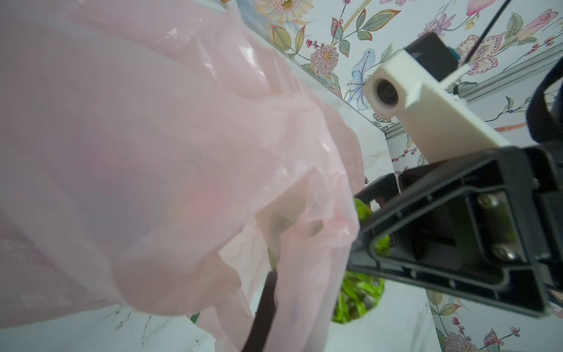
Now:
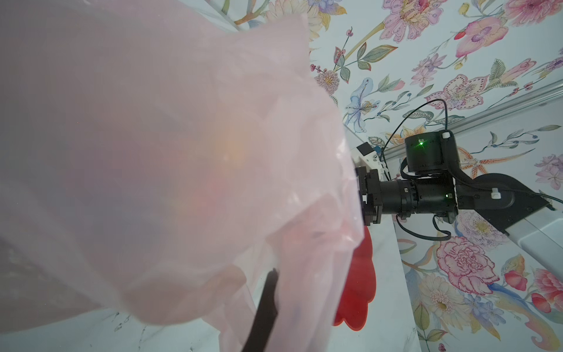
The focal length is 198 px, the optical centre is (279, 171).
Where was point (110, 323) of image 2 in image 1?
[110, 322]
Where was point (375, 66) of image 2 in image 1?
[376, 35]
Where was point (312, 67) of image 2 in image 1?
[309, 42]
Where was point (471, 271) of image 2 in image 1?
hidden
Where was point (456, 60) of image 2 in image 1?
[467, 19]
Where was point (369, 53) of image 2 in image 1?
[369, 21]
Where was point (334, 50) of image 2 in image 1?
[331, 21]
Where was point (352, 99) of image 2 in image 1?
[354, 74]
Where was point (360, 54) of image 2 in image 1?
[359, 22]
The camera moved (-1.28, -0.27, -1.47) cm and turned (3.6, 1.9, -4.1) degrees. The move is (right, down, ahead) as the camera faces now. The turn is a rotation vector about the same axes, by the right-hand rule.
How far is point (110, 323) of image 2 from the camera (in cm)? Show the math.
Match in image 1: (110, 322)
Lens distortion: small, but non-square pixels can throw off triangulation
Depth ≈ 17.5 cm
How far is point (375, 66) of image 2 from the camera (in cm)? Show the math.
Match in image 1: (376, 35)
Lens distortion: small, but non-square pixels can throw off triangulation
Depth ≈ 57.1 cm
